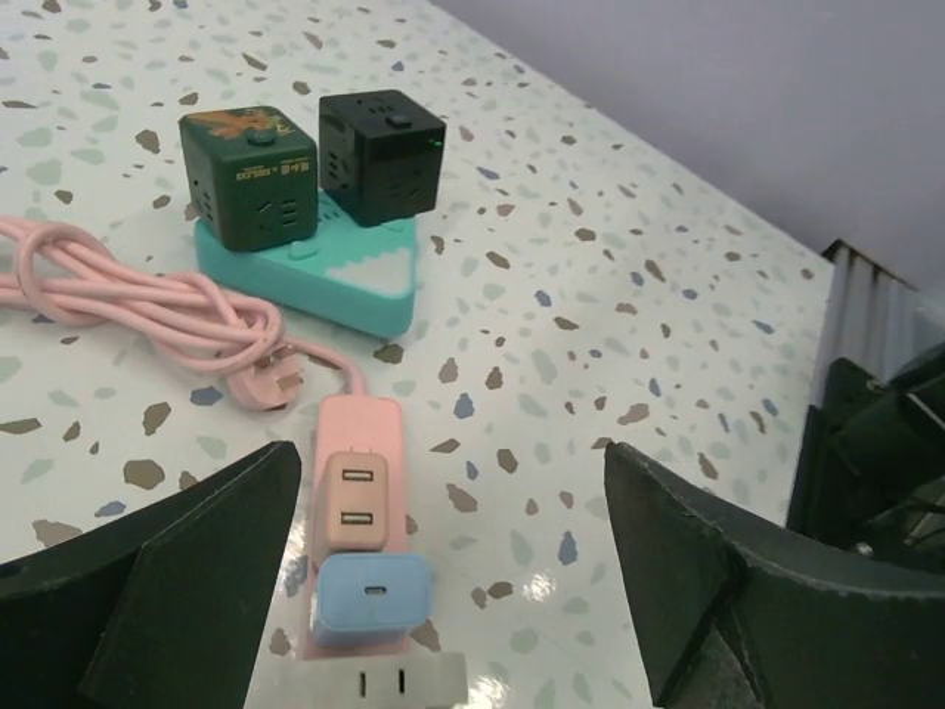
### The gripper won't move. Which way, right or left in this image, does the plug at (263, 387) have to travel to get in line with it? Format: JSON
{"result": "right"}

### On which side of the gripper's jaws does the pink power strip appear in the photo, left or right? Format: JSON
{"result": "left"}

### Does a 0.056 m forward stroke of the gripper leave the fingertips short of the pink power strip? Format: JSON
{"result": true}

